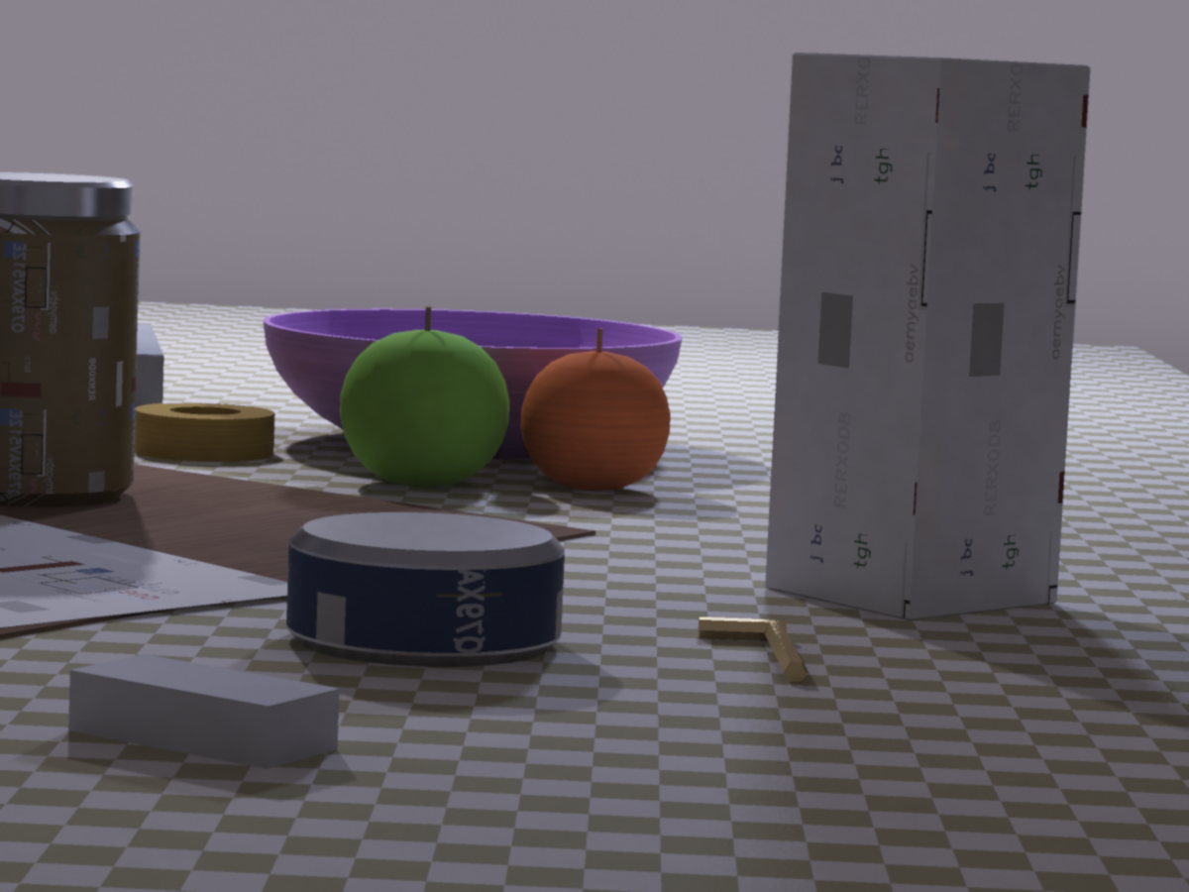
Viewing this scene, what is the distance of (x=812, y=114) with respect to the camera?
1.062 m

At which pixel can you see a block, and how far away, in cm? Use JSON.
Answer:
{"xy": [204, 711], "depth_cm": 79.1}

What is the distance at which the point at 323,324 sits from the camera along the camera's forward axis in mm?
1506

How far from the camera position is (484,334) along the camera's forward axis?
5.064 ft

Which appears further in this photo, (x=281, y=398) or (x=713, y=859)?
(x=281, y=398)

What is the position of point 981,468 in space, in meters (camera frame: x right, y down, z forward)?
(0.131, 0.008, 1.051)

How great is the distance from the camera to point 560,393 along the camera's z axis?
1.298 meters

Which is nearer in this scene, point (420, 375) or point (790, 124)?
point (790, 124)

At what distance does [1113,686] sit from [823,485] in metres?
0.159

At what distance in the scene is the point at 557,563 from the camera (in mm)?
945

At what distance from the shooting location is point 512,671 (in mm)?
922

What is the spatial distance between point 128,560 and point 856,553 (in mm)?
252

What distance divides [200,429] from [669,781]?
1.999 ft

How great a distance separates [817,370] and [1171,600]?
0.516 feet

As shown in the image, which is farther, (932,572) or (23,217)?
(23,217)

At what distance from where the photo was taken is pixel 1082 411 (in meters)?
1.738

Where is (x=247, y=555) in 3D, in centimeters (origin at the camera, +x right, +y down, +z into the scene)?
(-12.3, 3.9, 110.2)

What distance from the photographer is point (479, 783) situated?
2.547ft
